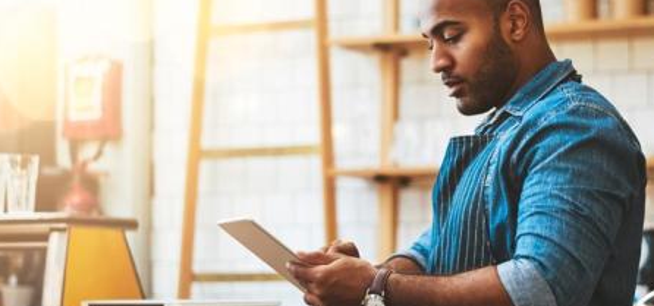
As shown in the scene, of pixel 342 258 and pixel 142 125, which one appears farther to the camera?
pixel 142 125

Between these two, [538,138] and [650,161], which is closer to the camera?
[538,138]

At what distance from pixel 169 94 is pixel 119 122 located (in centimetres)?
25

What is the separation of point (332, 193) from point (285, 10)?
0.84m

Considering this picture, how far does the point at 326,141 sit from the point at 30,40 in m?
1.49

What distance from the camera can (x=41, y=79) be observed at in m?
6.27

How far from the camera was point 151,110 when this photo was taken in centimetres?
625

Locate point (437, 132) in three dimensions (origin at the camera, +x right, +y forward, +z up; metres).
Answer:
(0.42, 5.48, 0.08)

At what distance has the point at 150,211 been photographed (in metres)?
6.23

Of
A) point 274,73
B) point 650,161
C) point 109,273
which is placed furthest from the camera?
point 274,73

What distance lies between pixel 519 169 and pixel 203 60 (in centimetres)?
389

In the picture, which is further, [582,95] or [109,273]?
[109,273]

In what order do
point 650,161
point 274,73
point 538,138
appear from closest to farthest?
1. point 538,138
2. point 650,161
3. point 274,73

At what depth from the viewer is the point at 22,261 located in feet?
15.7

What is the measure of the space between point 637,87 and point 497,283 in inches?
144

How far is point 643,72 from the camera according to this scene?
5.49m

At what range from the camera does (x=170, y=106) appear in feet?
20.4

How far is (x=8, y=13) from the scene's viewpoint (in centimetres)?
619

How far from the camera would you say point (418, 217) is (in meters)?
5.77

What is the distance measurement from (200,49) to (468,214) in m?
3.83

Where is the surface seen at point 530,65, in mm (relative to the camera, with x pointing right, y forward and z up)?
(313, 2208, 136)

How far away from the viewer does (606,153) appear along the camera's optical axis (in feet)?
6.56

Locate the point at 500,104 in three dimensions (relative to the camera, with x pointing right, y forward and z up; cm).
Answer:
(27, 222, 8)
